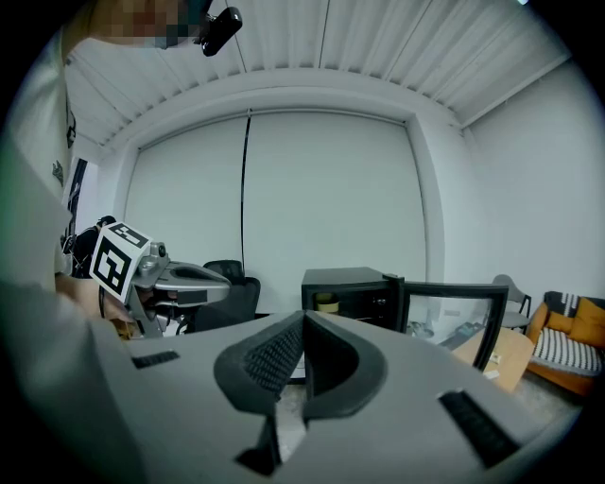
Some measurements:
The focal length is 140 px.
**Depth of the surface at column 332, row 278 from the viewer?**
Approx. 59.9 centimetres.

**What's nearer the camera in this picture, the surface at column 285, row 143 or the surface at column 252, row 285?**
The surface at column 252, row 285.

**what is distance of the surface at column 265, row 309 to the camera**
Approx. 113.2 centimetres.

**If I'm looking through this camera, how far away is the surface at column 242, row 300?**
Approx. 93.5 centimetres.

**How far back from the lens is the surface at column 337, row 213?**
Approx. 116.8 centimetres.

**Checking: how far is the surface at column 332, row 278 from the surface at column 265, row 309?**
Approx. 81.4 centimetres.

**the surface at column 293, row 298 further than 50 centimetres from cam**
Yes.

